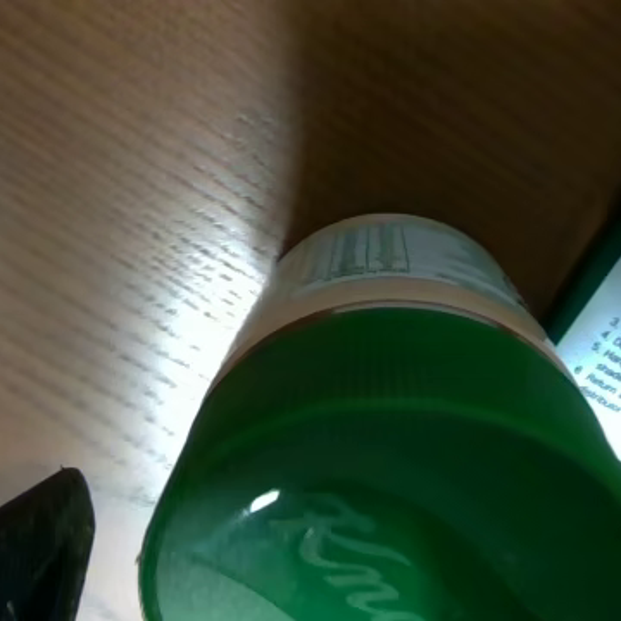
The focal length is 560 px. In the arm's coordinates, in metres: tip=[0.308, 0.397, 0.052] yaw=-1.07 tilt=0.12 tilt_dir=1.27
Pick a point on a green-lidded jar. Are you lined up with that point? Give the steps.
Green-lidded jar: pixel (397, 489)
Going straight down, the gripper lands at: (345, 367)
Error right in the picture ≈ 0.011 m
Error up in the picture ≈ 0.027 m (measured parallel to the ground, though from here the point appears below the landing spot)
Picture right, in the arm's axes = (cos(yaw), sin(yaw)) = (cos(-1.07), sin(-1.07)) = (0.480, -0.877)
Picture up, in the arm's axes = (-sin(yaw), cos(yaw)) = (0.877, 0.480)
Move = error right * picture right + error up * picture up = 0.011 * (0.480, -0.877) + 0.027 * (0.877, 0.480) = (0.029, 0.003) m
Goal = tip + move = (0.308, 0.397) + (0.029, 0.003) = (0.337, 0.400) m
Length of the move = sqrt(0.029^2 + 0.003^2) = 0.029 m
Lined up (within 0.02 m)? 0.029 >= 0.02, so no
